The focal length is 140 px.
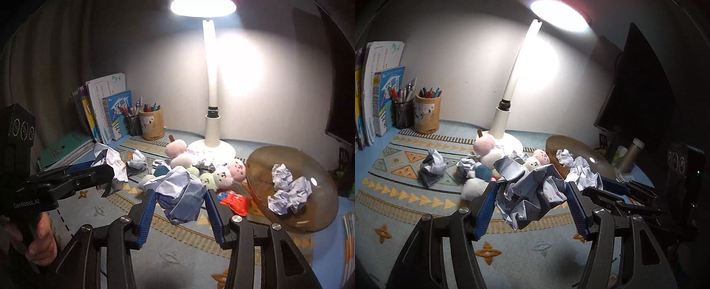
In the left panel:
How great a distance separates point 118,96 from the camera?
20.49 inches

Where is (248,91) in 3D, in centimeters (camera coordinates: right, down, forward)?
(21.9, -21.0, 35.4)

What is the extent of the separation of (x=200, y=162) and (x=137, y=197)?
178 millimetres

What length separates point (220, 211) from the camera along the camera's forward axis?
0.285ft

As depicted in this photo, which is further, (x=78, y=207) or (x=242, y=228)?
(x=78, y=207)

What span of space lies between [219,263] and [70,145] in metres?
0.679

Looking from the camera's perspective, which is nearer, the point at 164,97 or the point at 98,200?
the point at 98,200

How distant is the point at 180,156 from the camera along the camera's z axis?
0.329 m

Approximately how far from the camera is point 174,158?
1.095 ft

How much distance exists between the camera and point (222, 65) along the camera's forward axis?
349 millimetres

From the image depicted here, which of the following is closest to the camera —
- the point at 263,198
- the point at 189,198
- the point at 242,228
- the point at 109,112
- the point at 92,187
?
the point at 242,228

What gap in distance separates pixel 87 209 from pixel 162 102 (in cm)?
47.8

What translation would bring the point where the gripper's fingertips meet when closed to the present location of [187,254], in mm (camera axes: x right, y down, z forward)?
(14, 130, 64)

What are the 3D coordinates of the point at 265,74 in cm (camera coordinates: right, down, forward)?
(26.3, -25.2, 29.3)

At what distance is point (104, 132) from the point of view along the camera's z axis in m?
0.543

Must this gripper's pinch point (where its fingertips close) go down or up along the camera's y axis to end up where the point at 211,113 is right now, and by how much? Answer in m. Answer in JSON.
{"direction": "up", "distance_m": 0.169}

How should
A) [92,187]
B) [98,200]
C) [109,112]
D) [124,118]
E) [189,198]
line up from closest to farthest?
[189,198]
[98,200]
[92,187]
[109,112]
[124,118]

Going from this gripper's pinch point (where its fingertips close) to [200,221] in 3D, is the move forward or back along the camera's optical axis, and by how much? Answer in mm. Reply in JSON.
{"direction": "forward", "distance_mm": 118}

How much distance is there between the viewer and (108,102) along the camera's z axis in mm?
484

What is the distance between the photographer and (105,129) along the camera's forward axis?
543mm

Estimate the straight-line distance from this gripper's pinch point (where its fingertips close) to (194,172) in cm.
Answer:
19.3

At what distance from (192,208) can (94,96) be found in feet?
1.841

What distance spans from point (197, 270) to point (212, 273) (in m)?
0.026

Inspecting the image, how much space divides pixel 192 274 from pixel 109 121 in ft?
2.015

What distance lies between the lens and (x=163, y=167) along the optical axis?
30.3 centimetres

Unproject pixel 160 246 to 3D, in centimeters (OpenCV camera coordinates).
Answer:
(-3.3, 16.1, 20.8)
